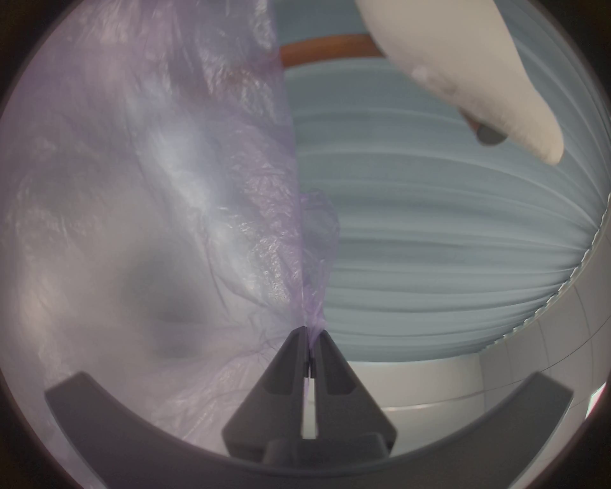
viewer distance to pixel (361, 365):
1.57 m
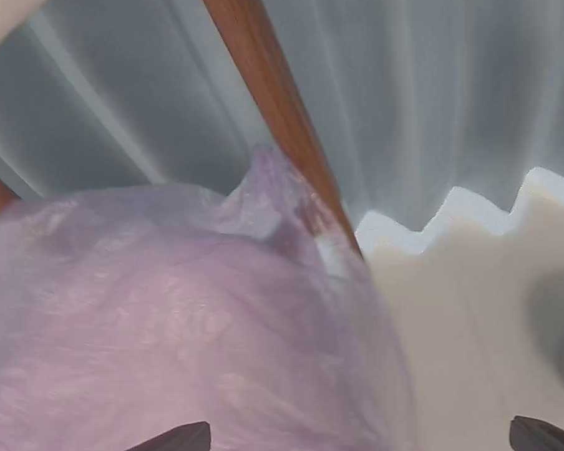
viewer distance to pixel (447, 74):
0.42 m
